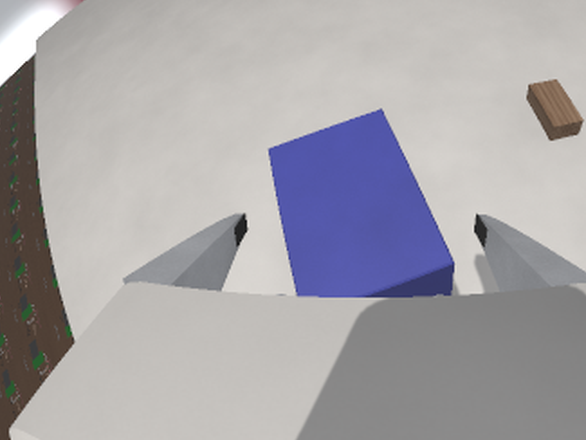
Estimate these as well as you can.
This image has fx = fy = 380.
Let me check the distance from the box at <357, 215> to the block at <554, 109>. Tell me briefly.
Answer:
About 6.7 in.
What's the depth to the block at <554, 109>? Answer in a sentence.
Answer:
The depth is 8.1 in.
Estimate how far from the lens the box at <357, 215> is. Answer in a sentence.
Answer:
It's 6.0 in away.
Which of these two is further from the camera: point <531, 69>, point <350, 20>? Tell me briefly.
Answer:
point <350, 20>
